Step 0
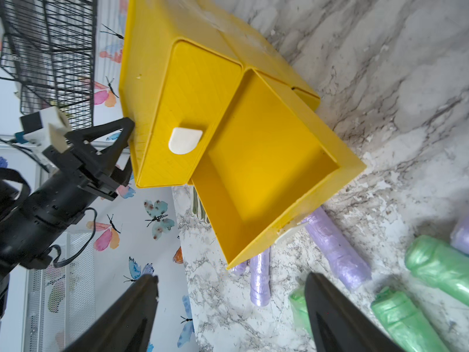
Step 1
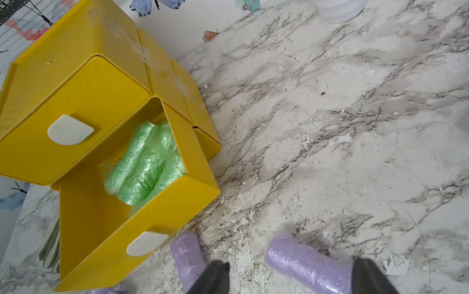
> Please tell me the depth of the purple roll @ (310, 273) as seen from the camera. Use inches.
10.2
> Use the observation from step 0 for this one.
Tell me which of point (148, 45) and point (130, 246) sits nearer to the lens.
point (148, 45)
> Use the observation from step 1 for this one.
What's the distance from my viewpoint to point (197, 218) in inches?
16.6
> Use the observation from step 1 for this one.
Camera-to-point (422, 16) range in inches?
12.9
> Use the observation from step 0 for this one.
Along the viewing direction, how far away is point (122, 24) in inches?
16.3
